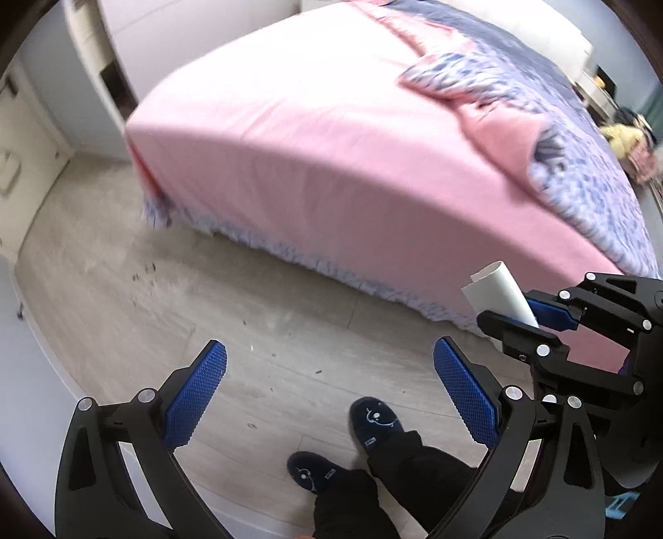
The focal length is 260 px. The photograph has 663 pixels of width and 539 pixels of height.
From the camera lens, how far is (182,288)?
2.333ft

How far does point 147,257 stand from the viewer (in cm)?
73.8

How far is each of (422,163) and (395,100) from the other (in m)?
0.181

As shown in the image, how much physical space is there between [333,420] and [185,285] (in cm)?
60.0

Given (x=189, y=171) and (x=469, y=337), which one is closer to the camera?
(x=189, y=171)

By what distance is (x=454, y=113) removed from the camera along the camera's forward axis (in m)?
0.379

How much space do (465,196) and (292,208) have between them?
29.7cm

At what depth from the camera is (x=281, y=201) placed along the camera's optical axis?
0.448 m

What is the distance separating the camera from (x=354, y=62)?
17.43 inches

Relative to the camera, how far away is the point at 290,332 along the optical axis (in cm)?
69.0

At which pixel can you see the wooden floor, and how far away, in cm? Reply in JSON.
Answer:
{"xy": [257, 314], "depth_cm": 70.0}

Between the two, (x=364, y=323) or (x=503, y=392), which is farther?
(x=364, y=323)

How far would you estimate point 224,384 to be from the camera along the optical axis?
62.4 centimetres

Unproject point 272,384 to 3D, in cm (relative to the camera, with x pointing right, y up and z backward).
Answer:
(-15.6, -31.2, -63.6)

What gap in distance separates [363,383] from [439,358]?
1.963 feet

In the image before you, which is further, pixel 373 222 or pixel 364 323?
pixel 364 323

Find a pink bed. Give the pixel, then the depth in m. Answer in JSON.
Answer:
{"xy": [332, 157], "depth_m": 0.329}

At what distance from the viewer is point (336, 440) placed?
0.591 metres

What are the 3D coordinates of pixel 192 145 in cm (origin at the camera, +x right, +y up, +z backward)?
(-24.6, 22.6, -36.9)
